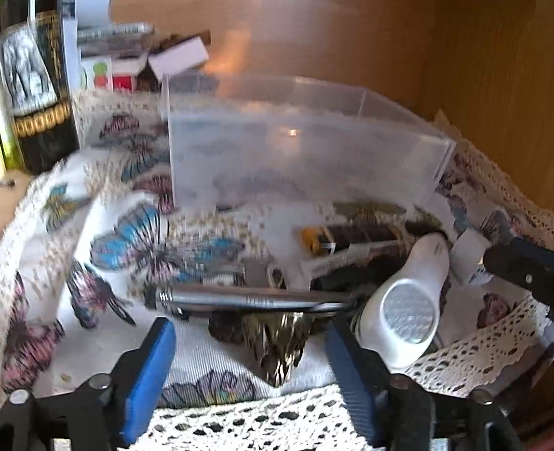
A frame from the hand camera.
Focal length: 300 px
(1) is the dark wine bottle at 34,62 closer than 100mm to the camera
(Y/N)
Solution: N
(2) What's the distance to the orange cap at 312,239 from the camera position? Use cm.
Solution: About 19.3cm from the camera.
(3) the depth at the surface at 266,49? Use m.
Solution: That's 0.402m.
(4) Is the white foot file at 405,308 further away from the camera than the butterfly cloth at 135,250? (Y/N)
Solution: N
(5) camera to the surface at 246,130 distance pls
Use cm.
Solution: It's 18.0cm away.
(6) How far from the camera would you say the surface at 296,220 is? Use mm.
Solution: 214mm, roughly.
